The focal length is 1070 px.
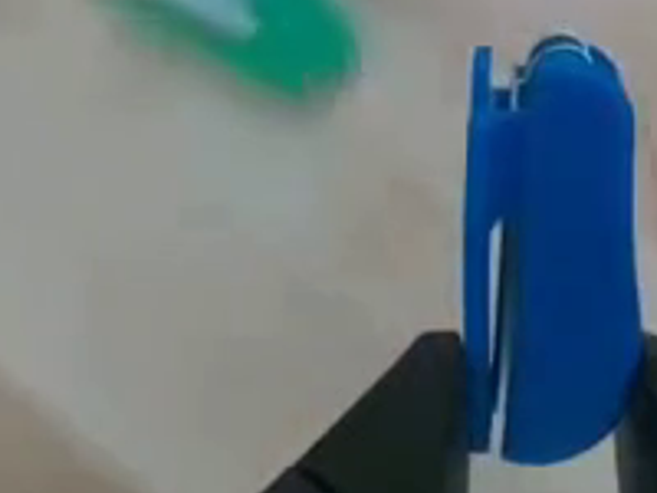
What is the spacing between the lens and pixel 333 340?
0.181 meters

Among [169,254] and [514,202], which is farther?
[169,254]

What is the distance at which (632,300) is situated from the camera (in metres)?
0.096

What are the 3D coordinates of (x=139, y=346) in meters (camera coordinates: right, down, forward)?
(-0.031, 0.016, 0.183)

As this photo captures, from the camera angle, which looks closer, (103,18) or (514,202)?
(514,202)

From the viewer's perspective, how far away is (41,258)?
0.182 meters

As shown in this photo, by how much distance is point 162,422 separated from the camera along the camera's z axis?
184 mm

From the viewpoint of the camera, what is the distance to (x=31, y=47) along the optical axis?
0.179 metres

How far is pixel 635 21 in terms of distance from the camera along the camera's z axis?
172 mm

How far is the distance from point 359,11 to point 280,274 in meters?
0.045

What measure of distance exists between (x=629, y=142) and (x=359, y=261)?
89 millimetres

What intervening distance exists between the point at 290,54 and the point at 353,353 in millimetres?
52

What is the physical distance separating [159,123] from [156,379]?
4.3 cm

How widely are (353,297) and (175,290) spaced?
0.029m

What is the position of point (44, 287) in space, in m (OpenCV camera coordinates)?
(-0.046, 0.007, 0.183)

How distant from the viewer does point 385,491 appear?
72 millimetres

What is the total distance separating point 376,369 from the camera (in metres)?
0.181

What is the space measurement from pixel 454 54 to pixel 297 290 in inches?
1.86

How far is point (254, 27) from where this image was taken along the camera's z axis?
0.161m

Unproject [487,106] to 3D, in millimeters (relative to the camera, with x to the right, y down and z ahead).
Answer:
(15, -13, 97)
